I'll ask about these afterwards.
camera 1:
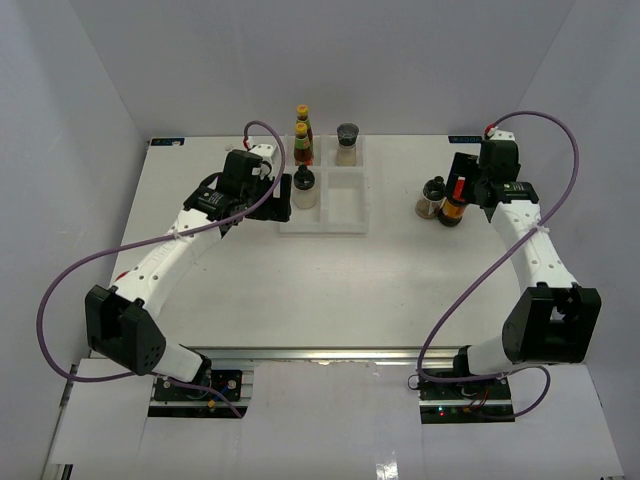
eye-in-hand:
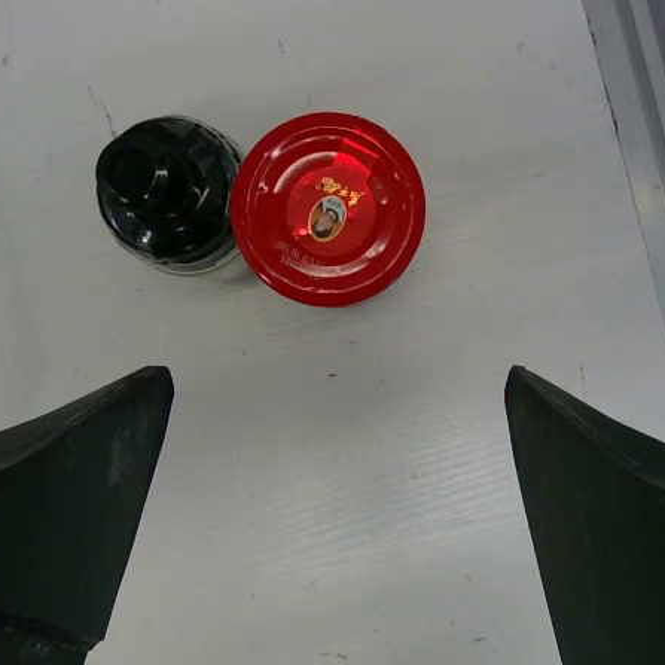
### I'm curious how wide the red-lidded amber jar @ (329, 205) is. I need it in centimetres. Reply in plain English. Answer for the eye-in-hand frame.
About 6cm, judging by the image.

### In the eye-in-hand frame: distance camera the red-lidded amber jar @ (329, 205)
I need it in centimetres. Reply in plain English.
Close to 20cm.

